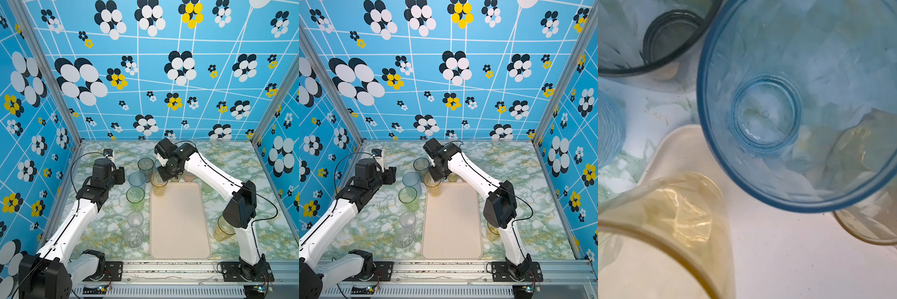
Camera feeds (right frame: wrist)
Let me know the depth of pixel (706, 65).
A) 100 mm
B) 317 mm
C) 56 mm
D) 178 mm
A
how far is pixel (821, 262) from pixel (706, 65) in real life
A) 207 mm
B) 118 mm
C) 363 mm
A
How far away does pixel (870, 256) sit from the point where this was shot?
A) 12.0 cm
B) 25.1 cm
B
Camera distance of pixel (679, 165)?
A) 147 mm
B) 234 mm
B
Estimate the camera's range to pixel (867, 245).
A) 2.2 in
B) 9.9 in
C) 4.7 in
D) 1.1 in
B
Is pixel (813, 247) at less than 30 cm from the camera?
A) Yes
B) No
A
